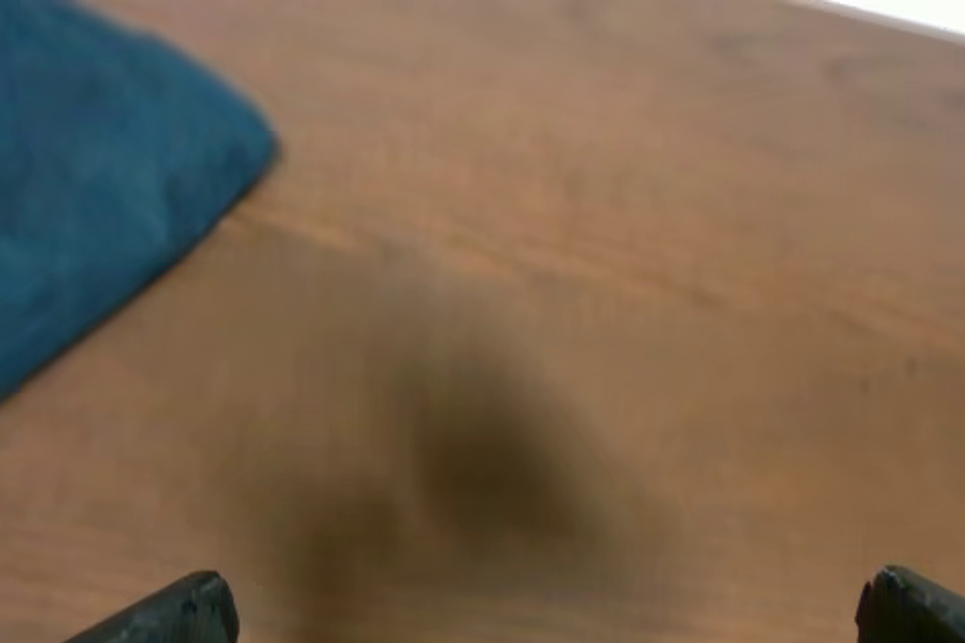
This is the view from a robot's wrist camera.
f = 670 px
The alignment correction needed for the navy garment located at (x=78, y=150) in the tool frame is 19.8 centimeters left and 3.3 centimeters up.
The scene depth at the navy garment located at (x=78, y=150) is 27.6 centimeters.
